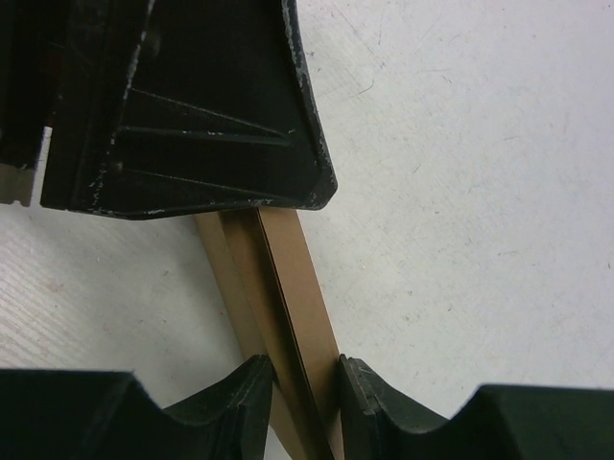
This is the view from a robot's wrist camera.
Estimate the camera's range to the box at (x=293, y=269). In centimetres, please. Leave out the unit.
13.7
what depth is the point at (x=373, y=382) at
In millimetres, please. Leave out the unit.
100
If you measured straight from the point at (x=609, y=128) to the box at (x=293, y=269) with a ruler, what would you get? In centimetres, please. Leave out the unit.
42.2
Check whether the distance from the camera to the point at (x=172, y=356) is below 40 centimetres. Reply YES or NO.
YES
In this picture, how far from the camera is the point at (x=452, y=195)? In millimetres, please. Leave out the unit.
288
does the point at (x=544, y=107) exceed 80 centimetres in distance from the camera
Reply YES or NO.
NO
